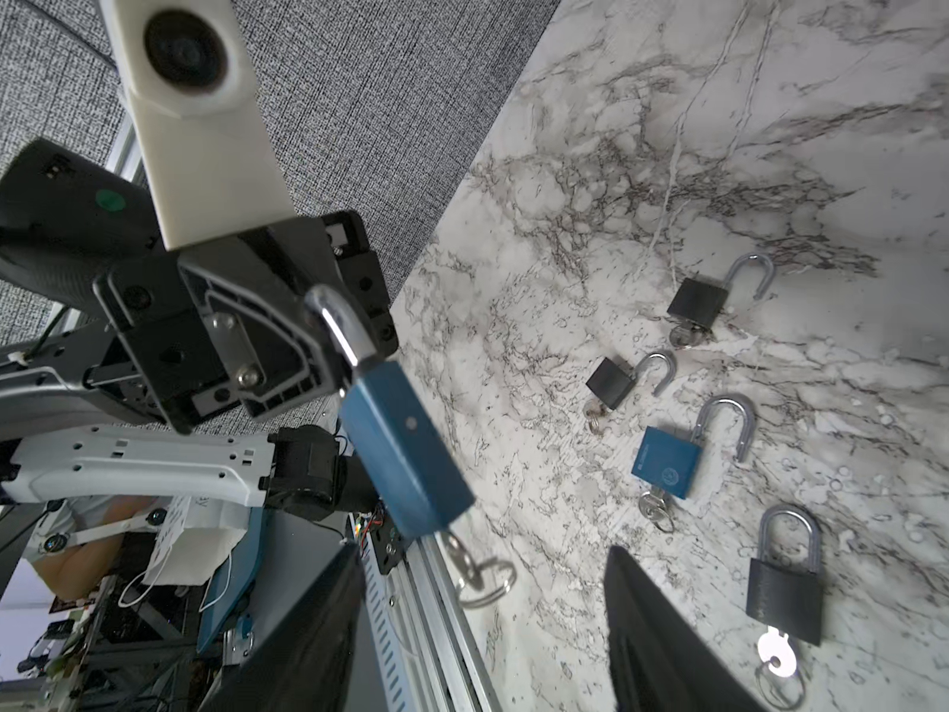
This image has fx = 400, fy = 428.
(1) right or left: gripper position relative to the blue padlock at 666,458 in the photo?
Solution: Left
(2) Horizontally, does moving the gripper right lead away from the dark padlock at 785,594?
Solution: Nope
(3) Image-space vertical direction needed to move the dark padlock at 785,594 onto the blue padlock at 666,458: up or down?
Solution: Up
